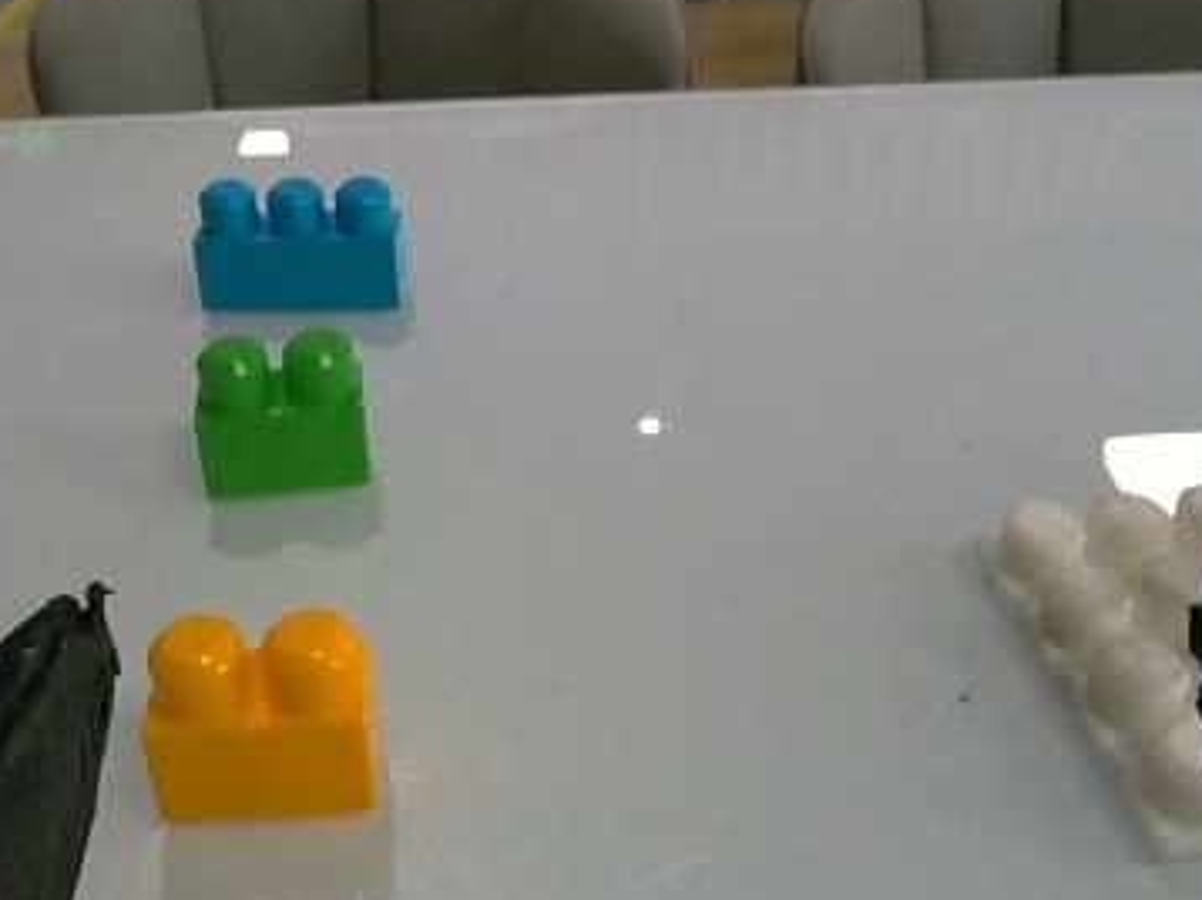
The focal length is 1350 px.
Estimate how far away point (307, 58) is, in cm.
106.1
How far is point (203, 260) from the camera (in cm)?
62.1
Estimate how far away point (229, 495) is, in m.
0.51
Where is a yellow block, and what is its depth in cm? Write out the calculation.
Location: (256, 713)
Opposite edges: (145, 723), (373, 710)
Apparent span = sqrt((373 - 145)**2 + (723 - 710)**2) = 228 px
Real span ~ 6.3 cm
Distance from the camera = focal length * real span / apparent span = 1350 * 6.3 / 228 = 37.3 cm
